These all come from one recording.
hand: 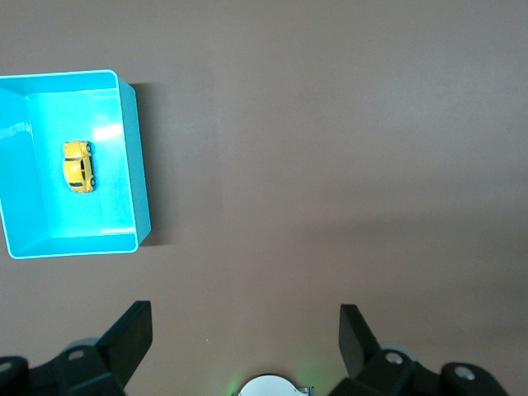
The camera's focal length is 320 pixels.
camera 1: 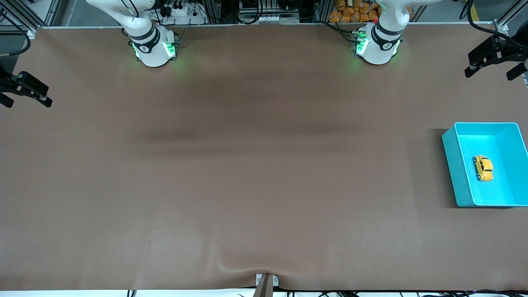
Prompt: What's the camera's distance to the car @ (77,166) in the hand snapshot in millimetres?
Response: 622

